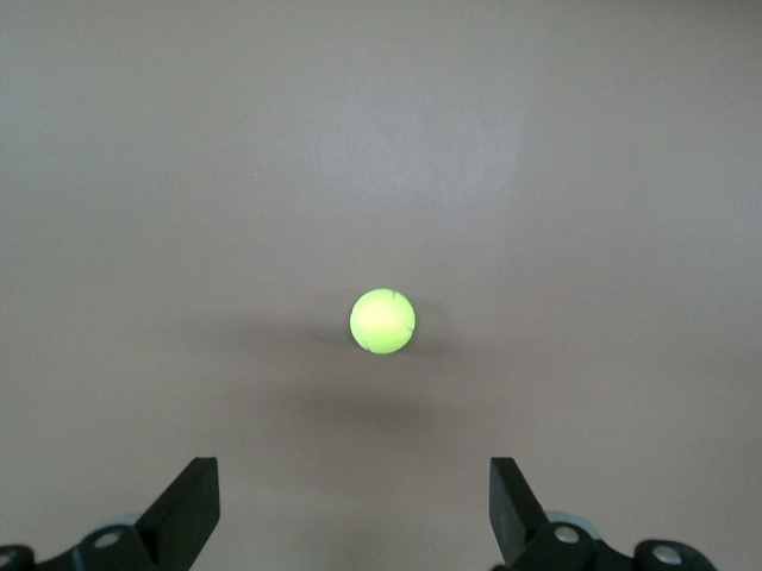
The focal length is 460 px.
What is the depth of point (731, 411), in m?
0.52
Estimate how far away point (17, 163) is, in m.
0.48
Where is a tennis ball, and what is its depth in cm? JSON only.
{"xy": [382, 320], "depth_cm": 46.9}
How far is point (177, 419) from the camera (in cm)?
51.8
